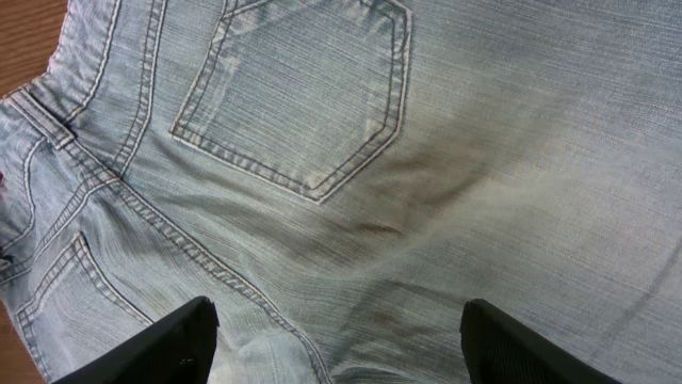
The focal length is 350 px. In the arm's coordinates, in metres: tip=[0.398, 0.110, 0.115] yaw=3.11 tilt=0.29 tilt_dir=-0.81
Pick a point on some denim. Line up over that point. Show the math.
Denim: pixel (344, 164)
Spot straight below the gripper: (380, 202)
Gap right in the image ≈ -0.023 m
Gap up in the image ≈ 0.023 m
Image right, in the arm's axes = (cos(yaw), sin(yaw)) = (cos(3.11), sin(3.11)) = (-1.000, 0.032)
Image up, in the arm's axes = (-sin(yaw), cos(yaw)) = (-0.032, -1.000)
Move = gap right × image right + gap up × image up = -0.023 × (-1.000, 0.032) + 0.023 × (-0.032, -1.000) = (0.022, -0.024) m
Goal = tip + move = (0.398, 0.110) + (0.022, -0.024) = (0.420, 0.086) m
Length of the move = √(0.022² + (-0.024)²) = 0.033 m
Lined up to begin with (within 0.02 m)? 0.033 ≥ 0.02, so no
